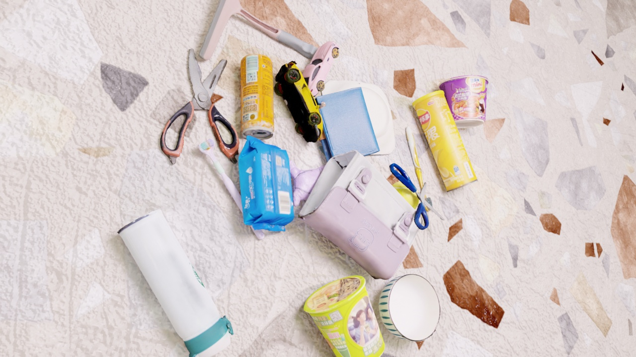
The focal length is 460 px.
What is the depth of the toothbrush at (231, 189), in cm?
75.7
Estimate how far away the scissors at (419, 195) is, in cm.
84.9
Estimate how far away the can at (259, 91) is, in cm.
81.0
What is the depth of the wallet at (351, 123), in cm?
86.5
